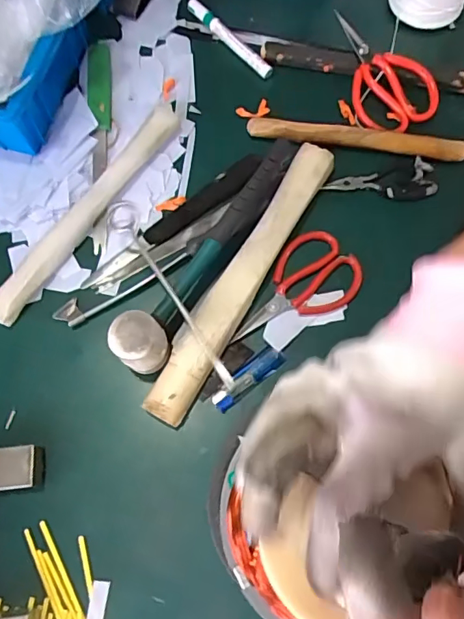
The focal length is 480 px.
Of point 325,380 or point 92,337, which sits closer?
point 325,380

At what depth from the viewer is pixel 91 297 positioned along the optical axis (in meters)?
0.514

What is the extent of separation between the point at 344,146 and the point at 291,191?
96mm

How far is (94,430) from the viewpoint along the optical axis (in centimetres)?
48.2

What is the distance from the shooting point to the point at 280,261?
51.5 centimetres

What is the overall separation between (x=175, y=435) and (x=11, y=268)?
0.840ft

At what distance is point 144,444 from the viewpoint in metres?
0.479

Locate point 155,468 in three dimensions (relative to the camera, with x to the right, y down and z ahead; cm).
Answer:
(-7.5, 15.6, 47.3)

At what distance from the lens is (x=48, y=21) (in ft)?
1.605

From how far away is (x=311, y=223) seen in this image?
0.538 meters

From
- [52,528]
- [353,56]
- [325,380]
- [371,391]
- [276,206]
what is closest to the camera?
[371,391]

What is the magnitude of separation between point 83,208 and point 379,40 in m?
0.453

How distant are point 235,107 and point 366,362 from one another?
43.1cm

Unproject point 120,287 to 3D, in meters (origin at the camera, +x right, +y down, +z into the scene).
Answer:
(-0.119, -0.024, 0.519)

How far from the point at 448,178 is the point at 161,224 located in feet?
1.077

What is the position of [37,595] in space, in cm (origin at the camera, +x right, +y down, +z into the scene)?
(-17.6, 26.0, 43.8)

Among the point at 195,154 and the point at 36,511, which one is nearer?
the point at 36,511

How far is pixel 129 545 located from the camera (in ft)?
1.475

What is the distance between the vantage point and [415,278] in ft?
0.860

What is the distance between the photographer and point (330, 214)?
1.784 ft

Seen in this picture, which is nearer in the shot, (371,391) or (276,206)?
(371,391)

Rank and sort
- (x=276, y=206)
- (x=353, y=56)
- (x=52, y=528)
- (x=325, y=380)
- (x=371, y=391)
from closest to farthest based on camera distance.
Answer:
(x=371, y=391), (x=325, y=380), (x=52, y=528), (x=276, y=206), (x=353, y=56)

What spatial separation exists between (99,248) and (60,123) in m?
0.162
